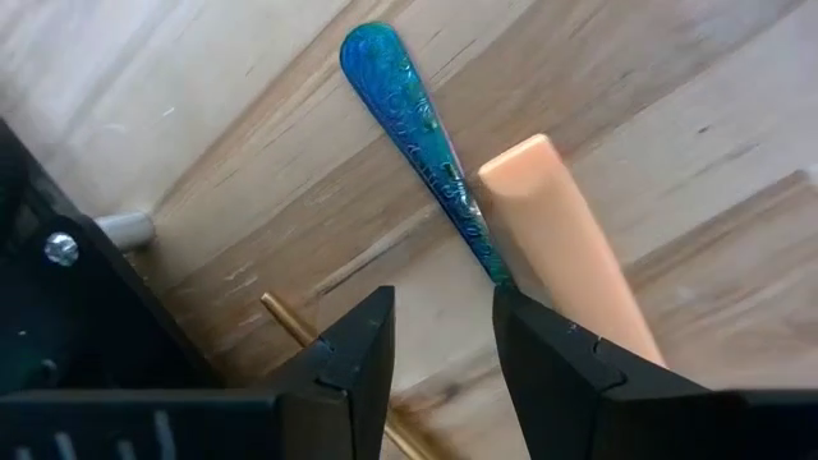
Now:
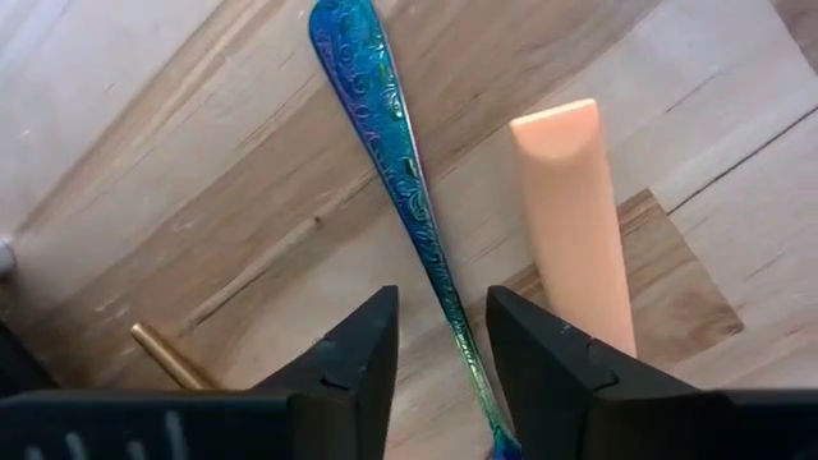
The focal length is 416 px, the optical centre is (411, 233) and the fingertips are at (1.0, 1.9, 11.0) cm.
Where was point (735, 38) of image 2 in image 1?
out of view
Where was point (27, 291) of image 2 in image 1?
[164, 260]
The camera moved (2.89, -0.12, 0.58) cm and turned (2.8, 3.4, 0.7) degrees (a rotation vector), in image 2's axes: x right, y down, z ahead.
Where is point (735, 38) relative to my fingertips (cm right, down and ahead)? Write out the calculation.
Match in image 1: out of view, so can't triangulate
Depth ≈ 9.3 cm
Right of the camera = (x − centre x) × depth ÷ focal length = (735 − 411) × 9.3 ÷ 416 = 7.2 cm
Down from the camera = (y − centre y) × depth ÷ focal length = (38 − 233) × 9.3 ÷ 416 = -4.4 cm
From the fingertips = (right, down, depth) − fingertips = (7.2, -4.4, 9.3) − (1.0, 1.9, 11.0) = (6.2, -6.3, -1.7) cm
Between the fingers? no
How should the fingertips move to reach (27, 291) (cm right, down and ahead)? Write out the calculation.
Match in image 1: (164, 260)
Lens distortion: small
With the camera's turn undone = (164, 260) rotated by (-2.8, -3.4, -0.7) degrees = (129, 285)
Shift in x = 129 − 27 = 102 px
Pixels from centre = 129 − 411 = -282 px
Depth = (focal length × move right − pixels from centre × move ahead) ÷ shift = (416 × 2.89 − (-282) × 0.58) ÷ 102 = (1202.24 − (-163.56)) ÷ 102 = 1365.8 ÷ 102 = 13.4 cm
Right of the camera ≈ -12.6 cm
Down from the camera ≈ 1.9 cm
From the fingertips = (right, down, depth) − fingertips = (-12.6, 1.9, 13.4) − (1.0, 1.9, 11.0) = (-13.6, 0.0, 2.4) cm
Between the fingers? no
